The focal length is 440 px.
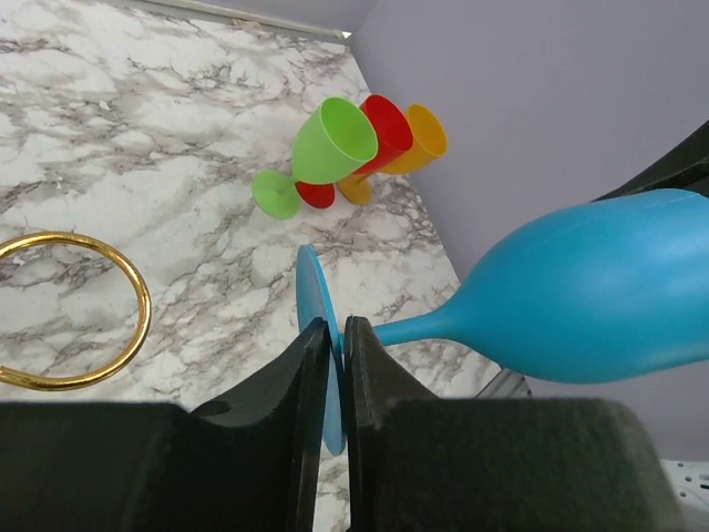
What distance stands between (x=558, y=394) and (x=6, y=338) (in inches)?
33.27

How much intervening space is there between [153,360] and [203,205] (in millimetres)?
194

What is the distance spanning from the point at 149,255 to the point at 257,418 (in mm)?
450

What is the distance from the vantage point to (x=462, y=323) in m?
0.168

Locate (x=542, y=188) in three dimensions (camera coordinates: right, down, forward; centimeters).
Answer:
(31.3, -14.1, 73.6)

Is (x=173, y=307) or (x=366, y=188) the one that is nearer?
(x=173, y=307)

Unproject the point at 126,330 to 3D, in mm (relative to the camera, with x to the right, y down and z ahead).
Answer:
(-227, 58, 421)

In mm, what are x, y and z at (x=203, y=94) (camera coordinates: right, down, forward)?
(-209, -238, 581)

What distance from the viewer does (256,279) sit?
1.766ft

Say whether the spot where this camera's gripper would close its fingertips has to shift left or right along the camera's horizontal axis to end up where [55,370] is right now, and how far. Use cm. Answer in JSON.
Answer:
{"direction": "left", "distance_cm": 25.6}

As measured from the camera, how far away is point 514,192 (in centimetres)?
76.7

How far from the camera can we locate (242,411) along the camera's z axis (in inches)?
2.79

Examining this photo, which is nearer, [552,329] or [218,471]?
[218,471]

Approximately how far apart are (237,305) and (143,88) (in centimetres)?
29.0

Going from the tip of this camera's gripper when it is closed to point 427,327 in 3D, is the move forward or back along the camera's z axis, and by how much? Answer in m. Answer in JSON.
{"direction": "forward", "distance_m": 0.019}

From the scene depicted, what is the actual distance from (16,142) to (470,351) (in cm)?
70.1

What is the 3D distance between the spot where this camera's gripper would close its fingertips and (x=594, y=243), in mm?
99

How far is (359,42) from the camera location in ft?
2.932

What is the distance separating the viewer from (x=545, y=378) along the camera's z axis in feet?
0.552

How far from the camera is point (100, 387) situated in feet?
1.282

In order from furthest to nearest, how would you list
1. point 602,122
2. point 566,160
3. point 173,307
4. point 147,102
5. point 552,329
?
point 566,160, point 602,122, point 147,102, point 173,307, point 552,329

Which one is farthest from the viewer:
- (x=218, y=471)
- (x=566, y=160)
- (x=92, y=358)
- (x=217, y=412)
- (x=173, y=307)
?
(x=566, y=160)

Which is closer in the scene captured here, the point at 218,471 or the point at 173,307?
the point at 218,471

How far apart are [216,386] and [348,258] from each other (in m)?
0.278

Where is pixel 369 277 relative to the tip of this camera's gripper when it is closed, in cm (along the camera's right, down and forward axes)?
(2.4, -1.0, 52.5)

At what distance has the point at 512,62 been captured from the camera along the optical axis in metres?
0.716

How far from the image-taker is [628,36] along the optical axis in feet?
1.995
